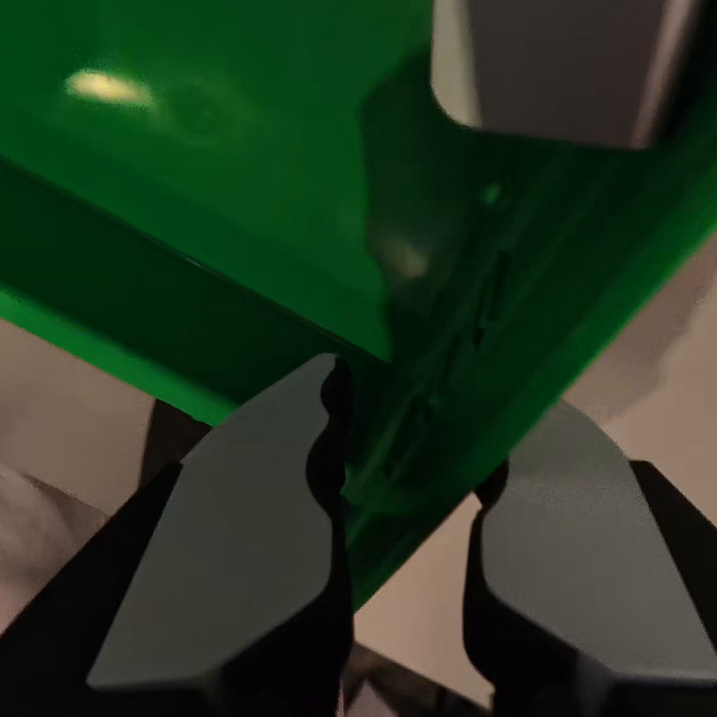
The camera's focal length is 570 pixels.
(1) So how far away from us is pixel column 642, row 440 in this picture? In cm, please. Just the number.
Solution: 19.1
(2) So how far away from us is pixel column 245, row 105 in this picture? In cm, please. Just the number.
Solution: 17.3
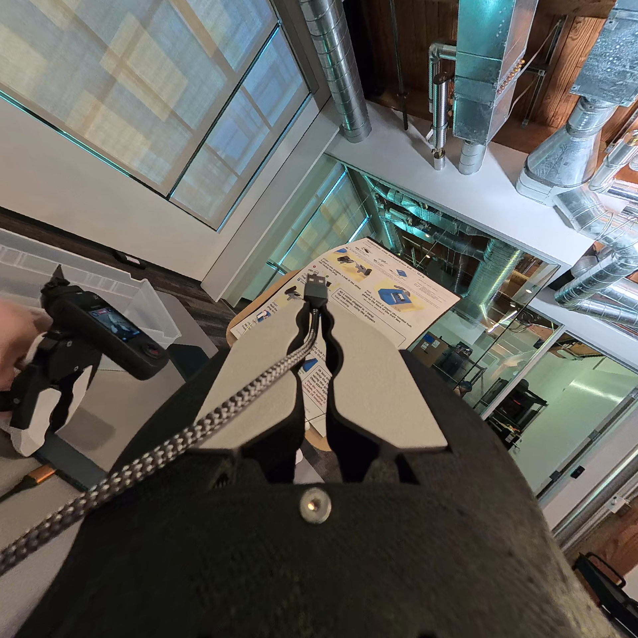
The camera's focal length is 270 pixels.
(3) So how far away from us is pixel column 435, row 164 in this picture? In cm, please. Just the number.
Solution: 273.9
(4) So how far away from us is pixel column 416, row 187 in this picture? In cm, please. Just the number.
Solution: 286.0
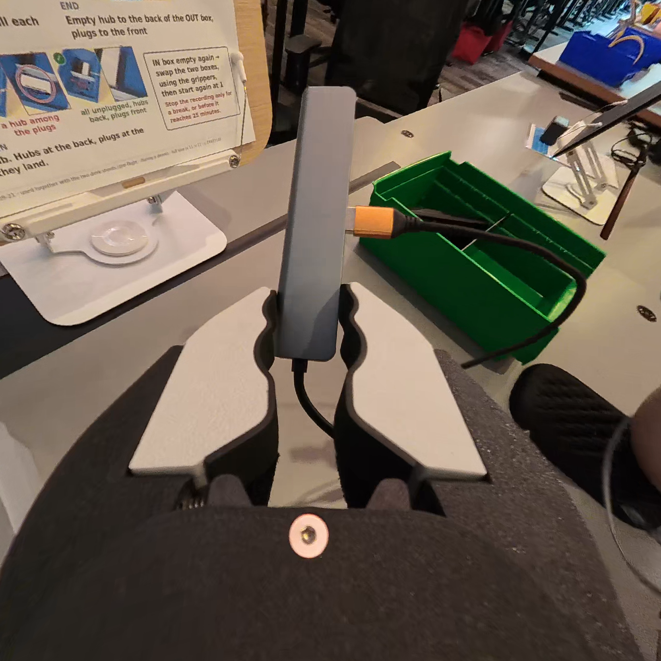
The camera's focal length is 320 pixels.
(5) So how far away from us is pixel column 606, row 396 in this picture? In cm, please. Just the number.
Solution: 46.6
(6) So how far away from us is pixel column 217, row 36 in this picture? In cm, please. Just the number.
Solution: 25.9
